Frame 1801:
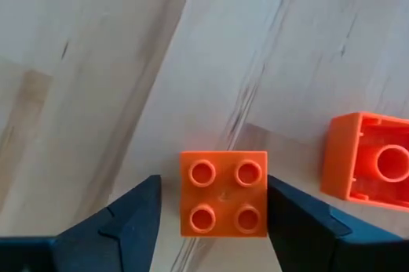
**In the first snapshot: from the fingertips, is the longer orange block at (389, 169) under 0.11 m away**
Yes

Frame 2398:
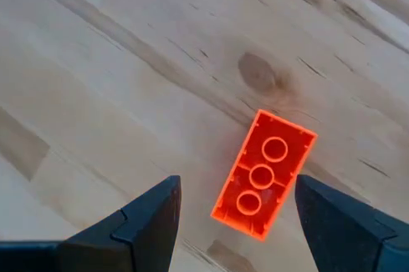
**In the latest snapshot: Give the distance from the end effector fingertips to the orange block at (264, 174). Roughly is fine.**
0.04 m

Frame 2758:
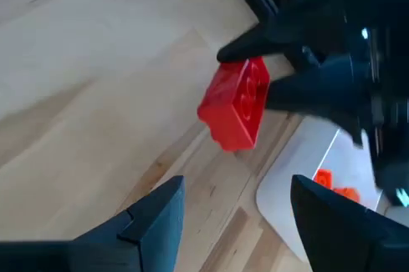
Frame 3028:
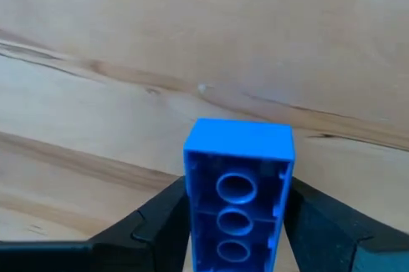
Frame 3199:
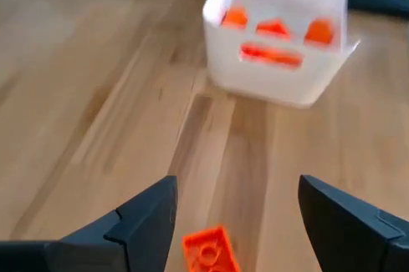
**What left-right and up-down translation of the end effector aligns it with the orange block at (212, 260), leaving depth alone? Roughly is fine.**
Left by 0.01 m and down by 0.08 m

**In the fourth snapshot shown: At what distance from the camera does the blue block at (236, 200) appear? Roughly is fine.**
0.08 m

